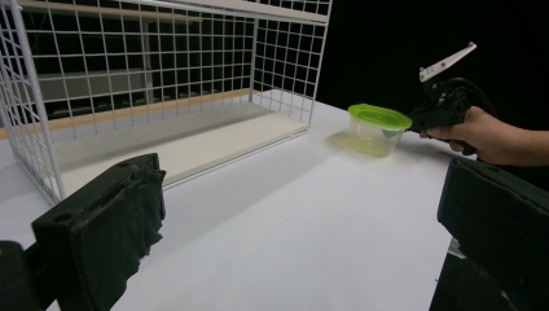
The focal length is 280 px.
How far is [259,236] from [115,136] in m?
0.257

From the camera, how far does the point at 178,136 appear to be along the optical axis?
41.2 cm

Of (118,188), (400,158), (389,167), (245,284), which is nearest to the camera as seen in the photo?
(118,188)

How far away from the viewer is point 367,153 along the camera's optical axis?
1.552 feet

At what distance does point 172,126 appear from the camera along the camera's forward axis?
441mm

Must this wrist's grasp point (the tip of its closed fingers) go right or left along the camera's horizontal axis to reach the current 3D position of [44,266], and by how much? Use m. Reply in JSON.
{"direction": "left", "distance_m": 0.054}

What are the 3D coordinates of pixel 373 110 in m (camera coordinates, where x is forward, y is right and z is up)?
(0.493, 0.173, 0.079)

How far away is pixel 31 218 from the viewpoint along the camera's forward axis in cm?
25.5

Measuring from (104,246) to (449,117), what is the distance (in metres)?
0.500

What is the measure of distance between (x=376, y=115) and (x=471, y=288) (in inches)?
12.13

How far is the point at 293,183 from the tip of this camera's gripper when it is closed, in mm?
255

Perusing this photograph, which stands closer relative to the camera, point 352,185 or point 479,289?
point 479,289

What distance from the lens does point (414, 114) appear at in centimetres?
49.6

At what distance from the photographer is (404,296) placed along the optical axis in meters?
0.230

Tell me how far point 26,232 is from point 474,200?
320 millimetres

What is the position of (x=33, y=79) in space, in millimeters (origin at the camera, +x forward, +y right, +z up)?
(204, -177, 56)

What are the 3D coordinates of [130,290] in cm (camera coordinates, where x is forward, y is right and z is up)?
(20.5, -10.6, -9.9)

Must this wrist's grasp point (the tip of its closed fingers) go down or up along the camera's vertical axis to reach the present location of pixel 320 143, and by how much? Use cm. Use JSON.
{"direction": "up", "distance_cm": 2.9}

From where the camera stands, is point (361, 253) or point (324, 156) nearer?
point (361, 253)

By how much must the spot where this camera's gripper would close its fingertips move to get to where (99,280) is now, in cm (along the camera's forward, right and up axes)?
(-5.3, -4.8, -2.0)

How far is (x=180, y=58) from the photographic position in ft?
1.981

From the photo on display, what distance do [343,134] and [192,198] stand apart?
0.336 meters

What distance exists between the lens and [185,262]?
23.4 centimetres

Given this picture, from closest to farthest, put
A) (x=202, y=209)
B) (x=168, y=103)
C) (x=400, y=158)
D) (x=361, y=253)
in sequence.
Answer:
(x=361, y=253) → (x=202, y=209) → (x=400, y=158) → (x=168, y=103)

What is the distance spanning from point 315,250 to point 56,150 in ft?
1.051

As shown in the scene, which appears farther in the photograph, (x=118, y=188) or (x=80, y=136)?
(x=80, y=136)

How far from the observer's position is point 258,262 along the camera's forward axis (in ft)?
0.799
